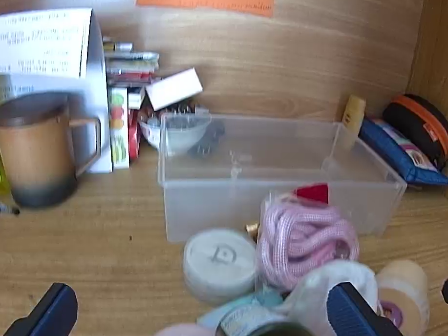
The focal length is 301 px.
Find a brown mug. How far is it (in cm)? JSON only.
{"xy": [42, 148], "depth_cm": 27.2}
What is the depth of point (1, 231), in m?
0.28
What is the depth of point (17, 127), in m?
0.25
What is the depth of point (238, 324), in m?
0.14
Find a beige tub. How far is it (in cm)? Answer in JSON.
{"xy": [403, 295], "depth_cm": 17.1}
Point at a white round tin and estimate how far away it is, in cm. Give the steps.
Location: (220, 265)
Edges: (183, 269), (256, 264)
Size in pixels = sqrt((256 - 183)**2 + (269 - 264)**2) = 73 px
True size ~ 6.0 cm
Distance = focal length * true size / size in pixels = 301 * 6.0 / 73 = 24.7 cm
